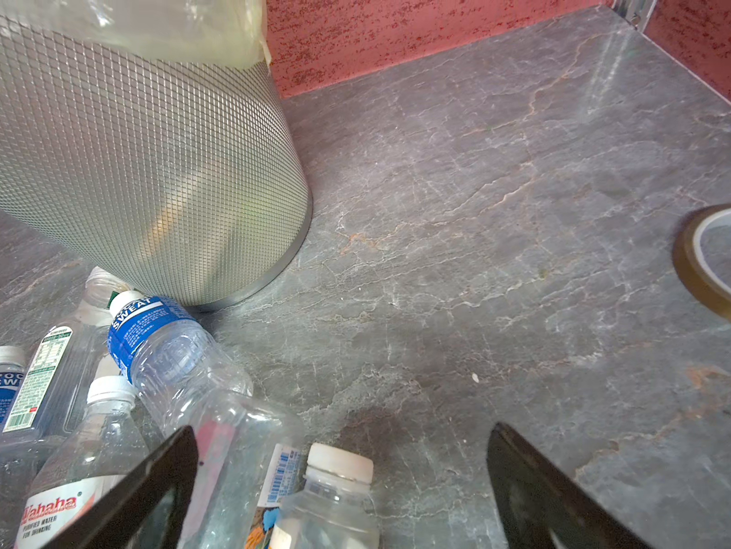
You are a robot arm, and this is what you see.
<question>Distance from the spot at pixel 495,352 to the white-capped bottle at 332,503?</question>
<answer>146 mm</answer>
<question>From this vantage point, how far off is the spot at pixel 495,352?</question>
<answer>237 mm</answer>
<question>Tell me the distance from the viewpoint to the spot at pixel 455,214.</question>
<answer>306 mm</answer>
<question>I need to know which of the spot at pixel 231,120 and the white-capped bottle at 332,503 is farther from the camera.</question>
<answer>the spot at pixel 231,120</answer>
<question>please estimate depth for the spot at pixel 448,98</question>
<answer>399 mm</answer>
<question>Distance between the spot at pixel 231,120 and the spot at pixel 455,214 please</question>
<answer>210 mm</answer>
